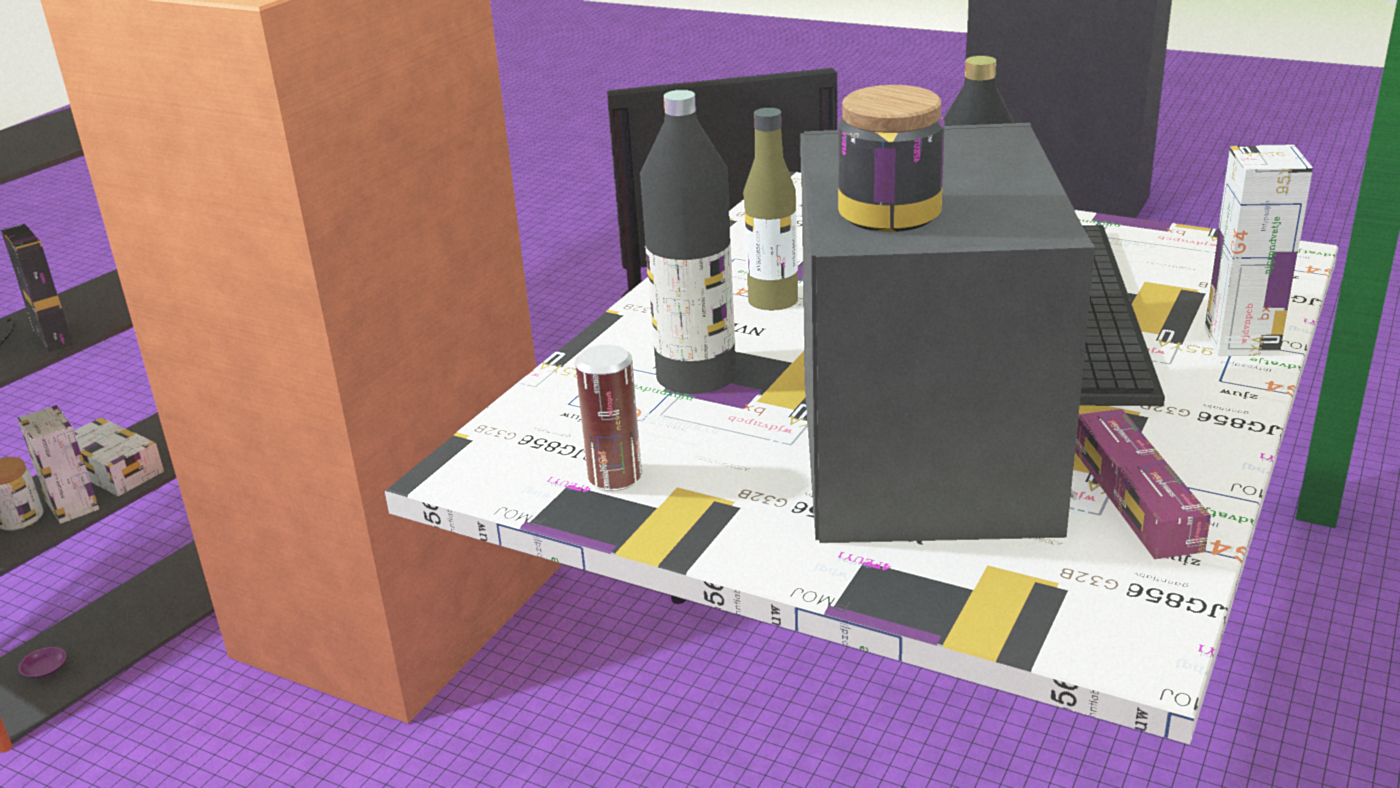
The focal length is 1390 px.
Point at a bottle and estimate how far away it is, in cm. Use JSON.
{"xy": [688, 254], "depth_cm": 139.3}
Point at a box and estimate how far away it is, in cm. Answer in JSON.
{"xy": [1257, 249], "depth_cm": 142.1}
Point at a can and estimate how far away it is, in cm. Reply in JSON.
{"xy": [609, 417], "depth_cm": 127.5}
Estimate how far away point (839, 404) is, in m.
1.159
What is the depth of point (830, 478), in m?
1.196
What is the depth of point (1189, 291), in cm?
162.0
